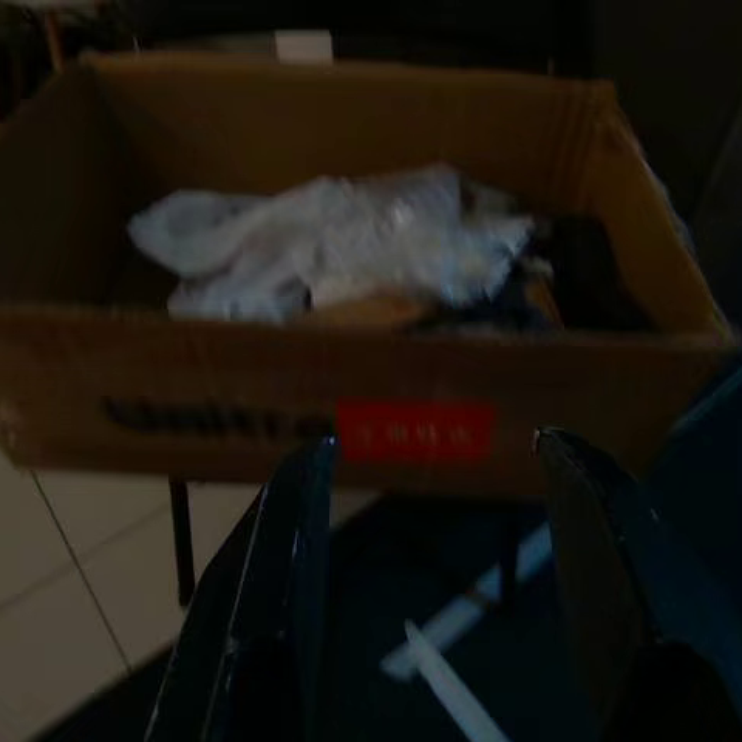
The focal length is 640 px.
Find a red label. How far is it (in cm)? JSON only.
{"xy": [410, 432], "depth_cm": 38.7}
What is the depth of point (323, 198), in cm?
50.7
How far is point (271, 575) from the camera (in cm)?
7.2
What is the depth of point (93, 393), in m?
0.378
